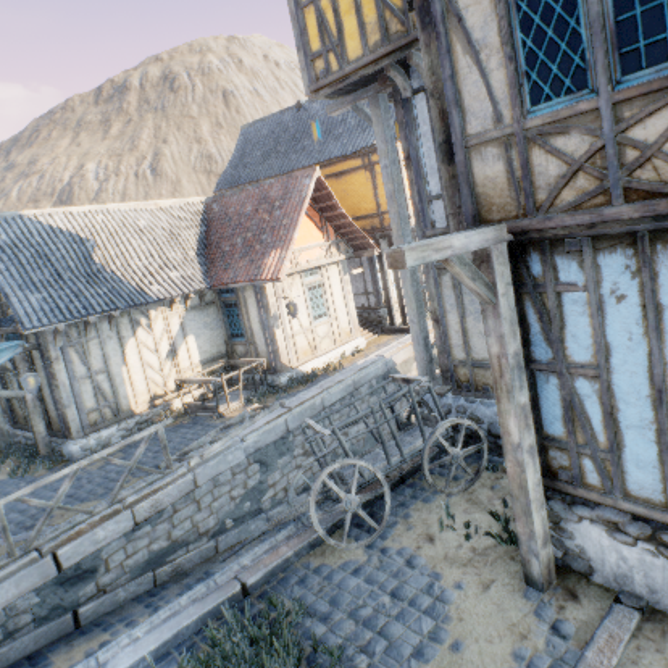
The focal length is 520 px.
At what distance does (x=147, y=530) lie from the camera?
1062 cm

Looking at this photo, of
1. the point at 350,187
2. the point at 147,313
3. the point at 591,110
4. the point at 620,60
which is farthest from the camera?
the point at 350,187

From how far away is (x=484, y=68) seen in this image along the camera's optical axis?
4901mm

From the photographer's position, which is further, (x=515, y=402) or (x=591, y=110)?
(x=515, y=402)

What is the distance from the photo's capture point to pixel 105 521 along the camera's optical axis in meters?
9.97

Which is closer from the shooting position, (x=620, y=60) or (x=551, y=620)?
(x=620, y=60)

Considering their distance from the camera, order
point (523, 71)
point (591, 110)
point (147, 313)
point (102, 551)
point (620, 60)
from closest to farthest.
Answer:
1. point (620, 60)
2. point (591, 110)
3. point (523, 71)
4. point (102, 551)
5. point (147, 313)

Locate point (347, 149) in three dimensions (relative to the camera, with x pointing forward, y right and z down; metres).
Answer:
(18.38, 0.54, -6.80)

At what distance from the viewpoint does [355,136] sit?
1851cm

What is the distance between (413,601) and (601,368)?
3460mm

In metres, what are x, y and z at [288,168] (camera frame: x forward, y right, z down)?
(20.17, -1.78, -6.62)

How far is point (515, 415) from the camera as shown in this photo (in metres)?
5.46

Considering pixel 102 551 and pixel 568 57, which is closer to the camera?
pixel 568 57

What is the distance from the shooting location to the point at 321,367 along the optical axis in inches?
676

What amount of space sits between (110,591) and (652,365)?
981cm

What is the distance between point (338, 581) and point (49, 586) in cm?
542

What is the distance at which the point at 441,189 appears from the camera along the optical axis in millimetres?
8504

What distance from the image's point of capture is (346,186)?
753 inches

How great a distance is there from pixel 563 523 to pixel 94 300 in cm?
1235

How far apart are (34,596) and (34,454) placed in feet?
19.8

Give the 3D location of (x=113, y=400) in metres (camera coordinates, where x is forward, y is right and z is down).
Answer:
(14.57, -5.86, 1.72)

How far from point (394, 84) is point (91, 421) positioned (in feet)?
37.0

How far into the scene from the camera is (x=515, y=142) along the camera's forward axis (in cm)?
489
